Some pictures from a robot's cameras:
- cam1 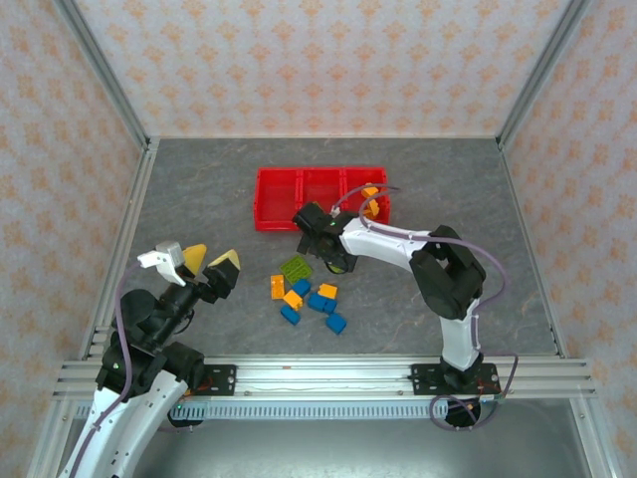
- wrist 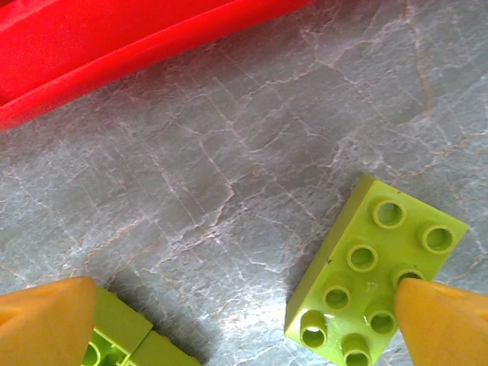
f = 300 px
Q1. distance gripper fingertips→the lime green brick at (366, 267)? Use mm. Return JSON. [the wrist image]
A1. {"result_mm": 39}

